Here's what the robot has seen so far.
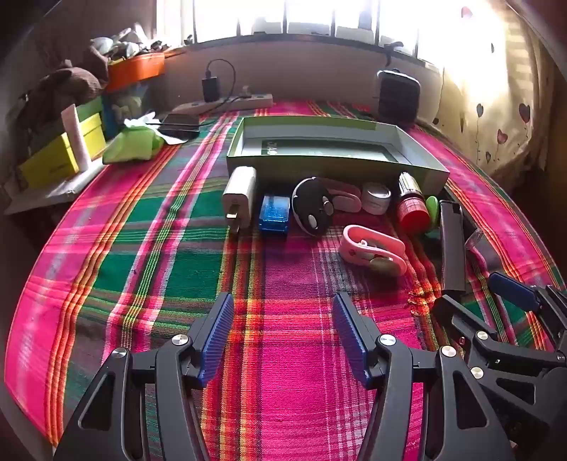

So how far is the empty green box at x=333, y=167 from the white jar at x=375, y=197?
about 4.6cm
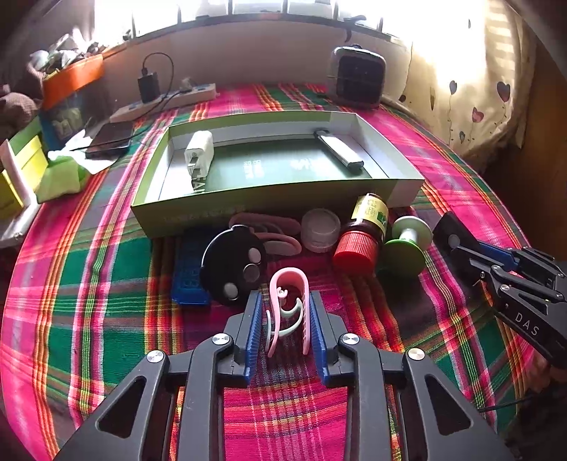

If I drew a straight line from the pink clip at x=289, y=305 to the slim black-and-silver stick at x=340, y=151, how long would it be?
about 17.7cm
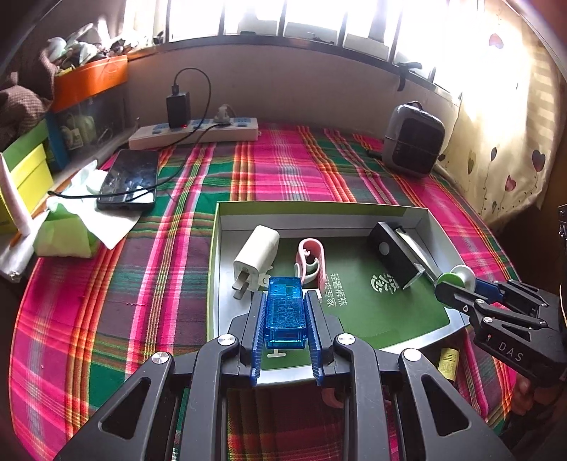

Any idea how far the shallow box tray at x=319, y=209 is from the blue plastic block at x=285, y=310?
about 12.0cm
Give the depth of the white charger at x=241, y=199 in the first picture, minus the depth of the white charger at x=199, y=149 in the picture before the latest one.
-2.4cm
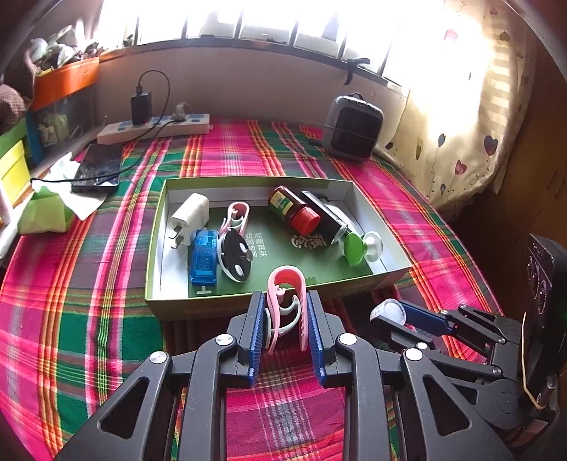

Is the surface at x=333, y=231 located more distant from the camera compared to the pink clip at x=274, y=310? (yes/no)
yes
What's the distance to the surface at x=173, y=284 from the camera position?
about 16.7cm
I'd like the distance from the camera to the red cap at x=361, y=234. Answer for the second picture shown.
about 12.8cm
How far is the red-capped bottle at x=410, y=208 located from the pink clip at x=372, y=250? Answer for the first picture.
about 5.8cm
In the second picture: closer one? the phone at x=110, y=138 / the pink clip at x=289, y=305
the pink clip
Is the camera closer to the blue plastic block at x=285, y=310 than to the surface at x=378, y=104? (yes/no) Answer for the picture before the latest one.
yes
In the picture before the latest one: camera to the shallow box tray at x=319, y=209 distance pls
about 20.4cm
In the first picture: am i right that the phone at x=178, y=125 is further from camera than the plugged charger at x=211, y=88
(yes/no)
no
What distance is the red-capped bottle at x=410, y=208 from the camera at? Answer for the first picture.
about 15.1cm
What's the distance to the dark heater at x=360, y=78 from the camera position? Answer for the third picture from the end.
about 32.4cm
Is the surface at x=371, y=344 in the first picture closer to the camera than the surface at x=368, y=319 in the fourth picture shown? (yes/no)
yes
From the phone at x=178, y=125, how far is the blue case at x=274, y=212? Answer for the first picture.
about 28.8cm
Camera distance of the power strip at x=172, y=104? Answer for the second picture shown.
about 35.2cm
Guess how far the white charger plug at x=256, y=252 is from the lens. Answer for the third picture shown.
about 15.1cm
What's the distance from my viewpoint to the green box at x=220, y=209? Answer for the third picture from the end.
about 14.3cm
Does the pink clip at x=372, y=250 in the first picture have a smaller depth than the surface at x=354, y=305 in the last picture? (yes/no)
yes
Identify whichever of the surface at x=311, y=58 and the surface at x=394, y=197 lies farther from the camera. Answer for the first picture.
the surface at x=311, y=58
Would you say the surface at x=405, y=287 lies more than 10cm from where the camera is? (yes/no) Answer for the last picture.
yes
